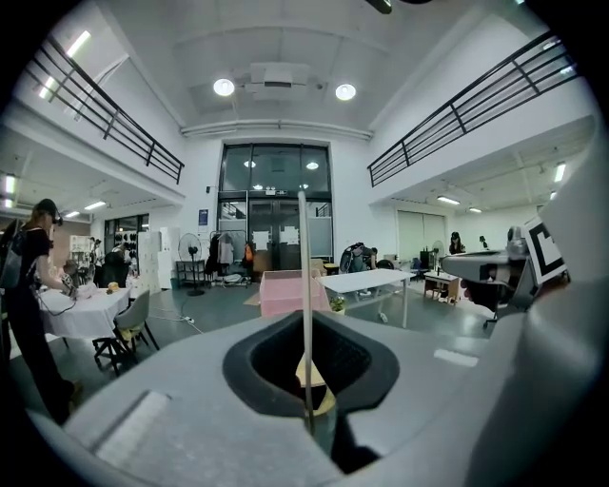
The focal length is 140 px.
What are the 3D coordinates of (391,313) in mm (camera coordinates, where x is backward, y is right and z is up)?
(-1977, 1438, -1181)

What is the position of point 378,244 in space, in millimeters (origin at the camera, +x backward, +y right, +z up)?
(-4320, 2420, -120)

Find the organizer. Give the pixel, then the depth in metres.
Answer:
[284, 291], 0.803 metres

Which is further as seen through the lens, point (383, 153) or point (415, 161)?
point (383, 153)

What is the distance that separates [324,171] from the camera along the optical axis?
4447 mm

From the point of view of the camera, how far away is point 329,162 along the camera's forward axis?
433.2 cm

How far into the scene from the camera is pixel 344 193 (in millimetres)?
4174

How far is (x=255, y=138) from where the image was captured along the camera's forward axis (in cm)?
377.8

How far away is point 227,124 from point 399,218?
625.0 centimetres

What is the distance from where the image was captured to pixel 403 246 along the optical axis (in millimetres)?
4480

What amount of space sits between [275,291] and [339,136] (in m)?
5.31

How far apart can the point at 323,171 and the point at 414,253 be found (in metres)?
4.46

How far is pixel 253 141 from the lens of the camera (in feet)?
12.83

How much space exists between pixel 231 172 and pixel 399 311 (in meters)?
5.42

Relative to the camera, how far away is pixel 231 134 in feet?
11.82

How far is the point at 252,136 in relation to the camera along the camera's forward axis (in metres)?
3.70

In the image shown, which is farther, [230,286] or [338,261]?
[338,261]

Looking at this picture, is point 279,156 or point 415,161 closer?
point 415,161
